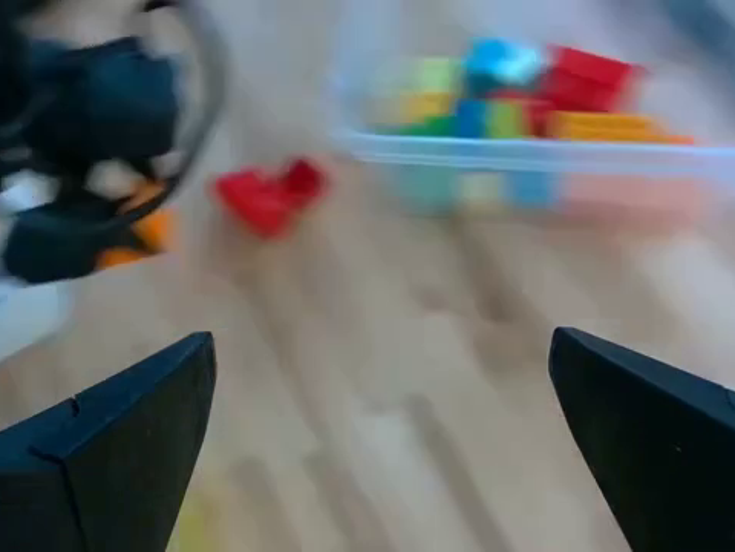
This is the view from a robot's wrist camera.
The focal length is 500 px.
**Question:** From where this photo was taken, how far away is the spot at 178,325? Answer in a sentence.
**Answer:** The spot at 178,325 sits about 16.3 inches away.

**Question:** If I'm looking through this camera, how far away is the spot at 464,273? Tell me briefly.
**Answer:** 15.0 inches.

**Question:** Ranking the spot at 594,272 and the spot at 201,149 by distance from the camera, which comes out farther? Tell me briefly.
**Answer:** The spot at 201,149, I'd say.

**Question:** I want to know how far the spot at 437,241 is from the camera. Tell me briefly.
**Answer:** Around 15.4 inches.

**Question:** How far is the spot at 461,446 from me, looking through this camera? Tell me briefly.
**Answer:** Around 13.8 inches.

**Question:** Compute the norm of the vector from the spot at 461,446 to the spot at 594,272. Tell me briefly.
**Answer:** About 6.2 inches.

